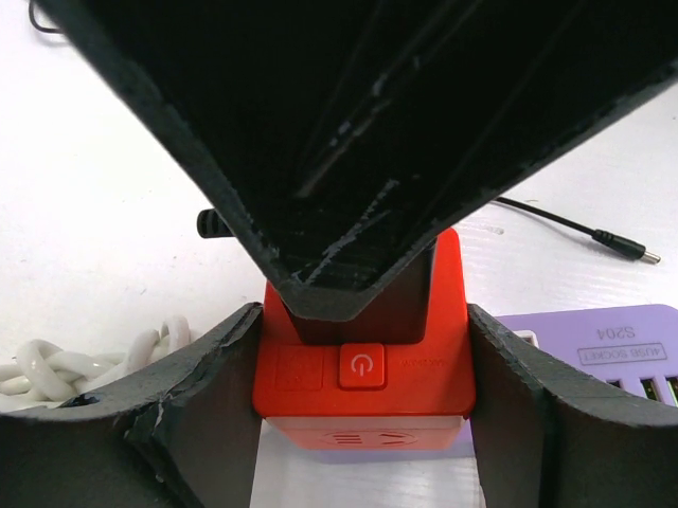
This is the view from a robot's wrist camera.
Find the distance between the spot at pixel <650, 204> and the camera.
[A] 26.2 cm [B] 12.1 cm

[A] 26.2 cm

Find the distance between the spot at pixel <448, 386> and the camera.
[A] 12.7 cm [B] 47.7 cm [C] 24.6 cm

[A] 12.7 cm

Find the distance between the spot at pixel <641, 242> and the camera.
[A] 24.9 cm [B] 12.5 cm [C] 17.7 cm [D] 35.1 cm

[A] 24.9 cm

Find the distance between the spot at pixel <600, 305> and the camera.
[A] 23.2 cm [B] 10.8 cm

[A] 23.2 cm

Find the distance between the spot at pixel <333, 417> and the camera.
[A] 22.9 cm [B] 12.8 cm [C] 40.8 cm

[B] 12.8 cm

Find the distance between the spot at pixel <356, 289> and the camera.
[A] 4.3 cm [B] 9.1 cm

[B] 9.1 cm

